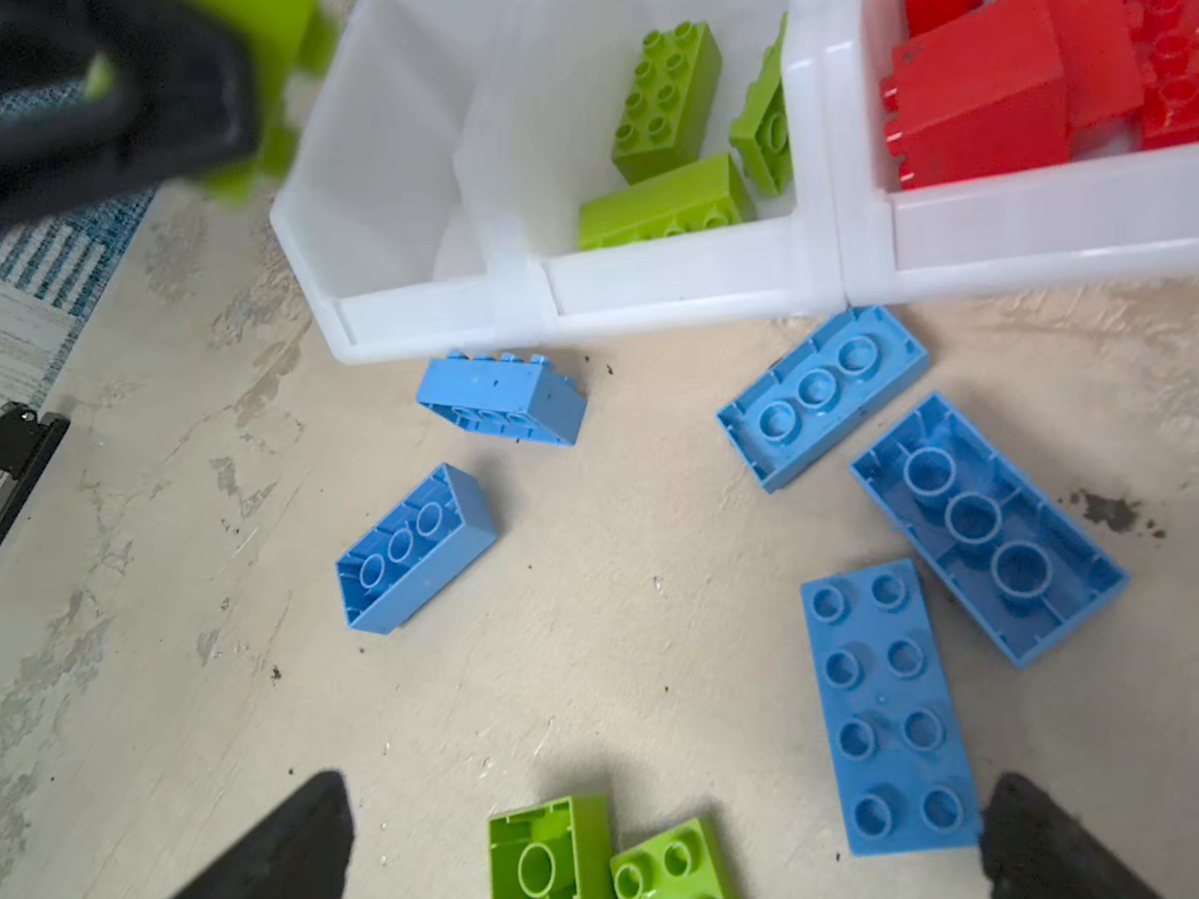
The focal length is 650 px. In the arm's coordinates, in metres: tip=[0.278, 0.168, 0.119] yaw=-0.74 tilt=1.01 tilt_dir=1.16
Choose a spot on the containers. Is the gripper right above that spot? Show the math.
Containers: pixel (686, 292)
Where the gripper would land: (836, 810)
Error right in the image ≈ -0.022 m
Error up in the image ≈ 0.145 m
Image right, in the arm's axes = (cos(yaw), sin(yaw)) = (cos(-0.74), sin(-0.74)) = (0.738, -0.674)
Image up, in the arm's axes = (-sin(yaw), cos(yaw)) = (0.674, 0.738)
Move = error right × image right + error up × image up = -0.022 × (0.738, -0.674) + 0.145 × (0.674, 0.738) = (0.081, 0.122) m
New position = tip + move = (0.278, 0.168) + (0.081, 0.122) = (0.359, 0.290) m
Length of the move = √(0.081² + 0.122²) = 0.146 m
Lined up (within 0.02 m)? 0.146 ≥ 0.02, so no
